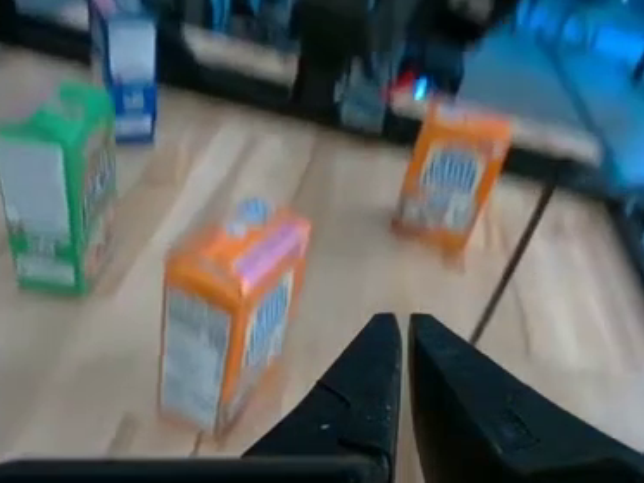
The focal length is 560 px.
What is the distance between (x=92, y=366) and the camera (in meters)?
0.35

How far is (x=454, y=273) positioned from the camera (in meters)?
0.49

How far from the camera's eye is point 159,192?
50.5 cm

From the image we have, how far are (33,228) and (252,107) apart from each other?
0.35 m

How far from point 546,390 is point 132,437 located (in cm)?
24.9

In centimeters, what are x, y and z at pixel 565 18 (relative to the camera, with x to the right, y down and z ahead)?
(185.9, -170.8, 415.5)

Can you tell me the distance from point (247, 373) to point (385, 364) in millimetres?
239

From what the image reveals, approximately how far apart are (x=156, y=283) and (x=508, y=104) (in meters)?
3.00

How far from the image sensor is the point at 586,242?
0.58 m

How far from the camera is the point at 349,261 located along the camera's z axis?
0.48m

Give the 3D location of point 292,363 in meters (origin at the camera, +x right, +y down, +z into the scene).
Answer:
(-0.019, 0.082, 0.380)

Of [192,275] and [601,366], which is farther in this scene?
[601,366]

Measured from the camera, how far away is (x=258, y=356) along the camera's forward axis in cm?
31.1

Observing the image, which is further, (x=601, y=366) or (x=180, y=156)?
(x=180, y=156)

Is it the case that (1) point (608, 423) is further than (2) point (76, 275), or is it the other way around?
(2) point (76, 275)

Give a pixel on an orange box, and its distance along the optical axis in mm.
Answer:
(232,318), 262 mm

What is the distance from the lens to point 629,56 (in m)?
4.13

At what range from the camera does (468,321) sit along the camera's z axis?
1.467ft
